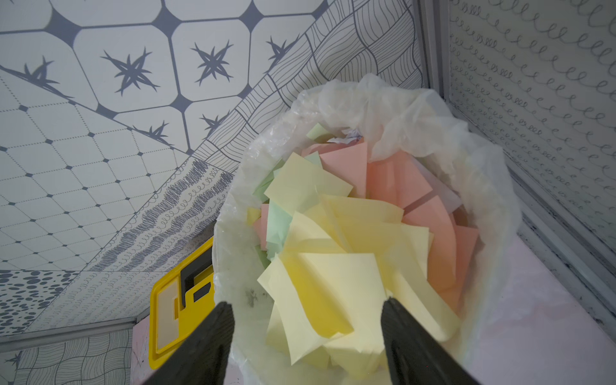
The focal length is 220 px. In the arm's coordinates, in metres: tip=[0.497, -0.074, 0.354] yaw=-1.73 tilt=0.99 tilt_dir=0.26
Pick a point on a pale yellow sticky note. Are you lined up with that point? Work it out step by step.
Pale yellow sticky note: pixel (347, 273)
Going straight down, the gripper lands at: (344, 306)
Offset right in the picture ≈ 0.005 m
Offset up in the picture ≈ 0.017 m
Picture right, in the arm's axes = (cos(yaw), sin(yaw)) = (cos(-1.73), sin(-1.73)) = (-0.159, -0.987)
Picture up, in the arm's axes = (-sin(yaw), cos(yaw)) = (0.987, -0.159)
Move = offset right × picture right + offset up × picture up = 0.005 × (-0.159, -0.987) + 0.017 × (0.987, -0.159) = (0.016, -0.008) m
Goal = tip + move = (0.497, -0.074) + (0.016, -0.008) = (0.513, -0.082) m
Distance to move = √(0.016² + (-0.008)²) = 0.018 m
Lined up (within 0.02 m)? 0.018 < 0.02, so yes
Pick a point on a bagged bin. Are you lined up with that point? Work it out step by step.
Bagged bin: pixel (401, 119)
Going straight down, the gripper lands at: (344, 306)
Offset right in the picture ≈ 0.049 m
Offset up in the picture ≈ 0.103 m
Picture right, in the arm's axes = (cos(yaw), sin(yaw)) = (cos(-1.73), sin(-1.73)) = (-0.159, -0.987)
Picture up, in the arm's axes = (-sin(yaw), cos(yaw)) = (0.987, -0.159)
Move = offset right × picture right + offset up × picture up = 0.049 × (-0.159, -0.987) + 0.103 × (0.987, -0.159) = (0.094, -0.065) m
Goal = tip + move = (0.497, -0.074) + (0.094, -0.065) = (0.591, -0.139) m
Distance to move = √(0.094² + (-0.065)²) = 0.114 m
Lined up (within 0.02 m)? 0.114 ≥ 0.02, so no
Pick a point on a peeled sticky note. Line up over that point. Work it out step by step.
Peeled sticky note: pixel (345, 162)
Going straight down, the gripper lands at: (344, 306)
Offset right in the picture ≈ -0.003 m
Offset up in the picture ≈ 0.105 m
Picture right, in the arm's axes = (cos(yaw), sin(yaw)) = (cos(-1.73), sin(-1.73)) = (-0.159, -0.987)
Picture up, in the arm's axes = (-sin(yaw), cos(yaw)) = (0.987, -0.159)
Move = offset right × picture right + offset up × picture up = -0.003 × (-0.159, -0.987) + 0.105 × (0.987, -0.159) = (0.104, -0.014) m
Goal = tip + move = (0.497, -0.074) + (0.104, -0.014) = (0.601, -0.088) m
Distance to move = √(0.104² + (-0.014)²) = 0.105 m
Lined up before the move (within 0.02 m)? 0.105 ≥ 0.02, so no
